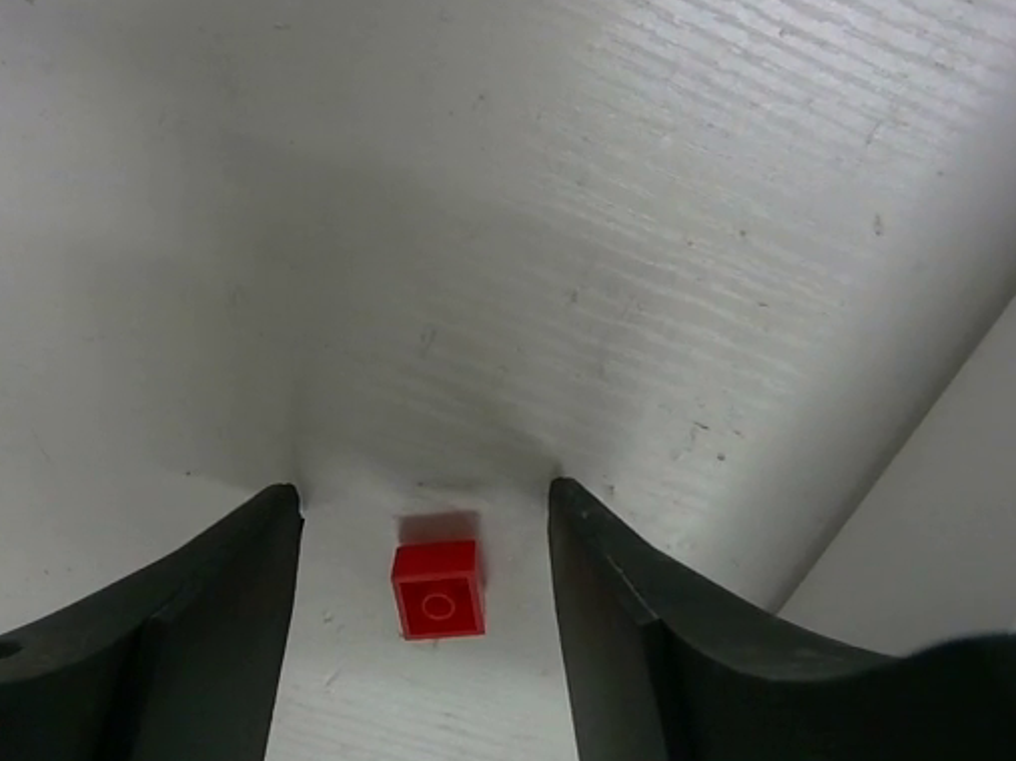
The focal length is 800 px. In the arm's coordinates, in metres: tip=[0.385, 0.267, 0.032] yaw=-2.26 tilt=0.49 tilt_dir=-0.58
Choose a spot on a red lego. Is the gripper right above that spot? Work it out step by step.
Red lego: pixel (435, 575)
Spot straight below the gripper: (424, 491)
Offset right in the picture: about 0.002 m
Offset up in the picture: about -0.014 m
Picture right, in the arm's axes = (cos(yaw), sin(yaw)) = (cos(-2.26), sin(-2.26)) = (-0.636, -0.772)
Picture up, in the arm's axes = (-sin(yaw), cos(yaw)) = (0.772, -0.636)
Move = offset right * picture right + offset up * picture up = 0.002 * (-0.636, -0.772) + (-0.014) * (0.772, -0.636) = (-0.012, 0.007) m
Target = tip + move = (0.385, 0.267) + (-0.012, 0.007) = (0.373, 0.274) m
Distance to move = sqrt((-0.012)^2 + 0.007^2) = 0.014 m
Lined up (within 0.02 m)? 0.014 < 0.02, so yes
